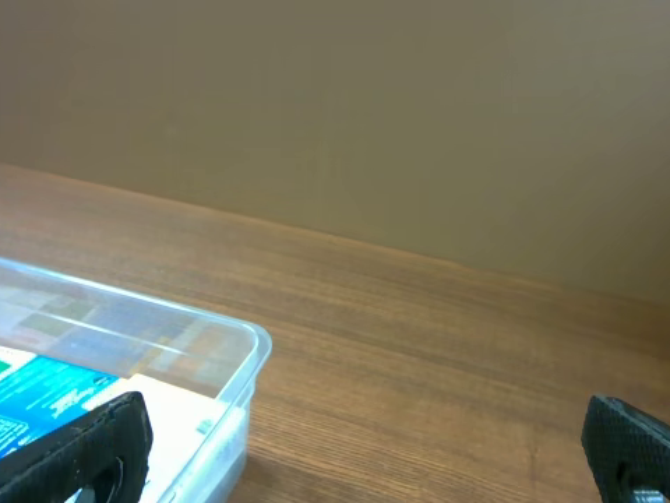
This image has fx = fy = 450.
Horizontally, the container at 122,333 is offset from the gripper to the left.
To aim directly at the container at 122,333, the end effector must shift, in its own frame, down.
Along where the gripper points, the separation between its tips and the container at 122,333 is 17 centimeters.
